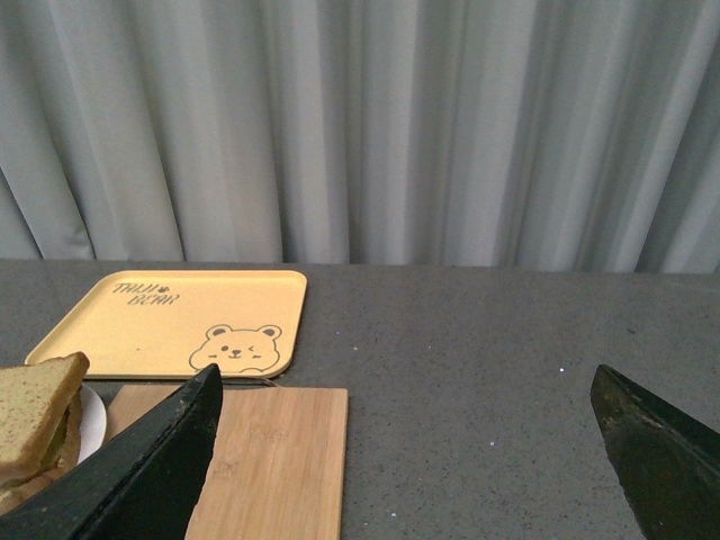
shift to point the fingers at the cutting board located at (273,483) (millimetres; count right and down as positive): [-80, +265]
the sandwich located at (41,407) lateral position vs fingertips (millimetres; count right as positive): -267
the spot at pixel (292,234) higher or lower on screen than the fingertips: higher
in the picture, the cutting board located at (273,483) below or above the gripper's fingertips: below
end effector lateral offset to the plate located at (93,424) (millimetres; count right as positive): -251
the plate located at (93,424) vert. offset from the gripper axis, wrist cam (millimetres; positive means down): +251
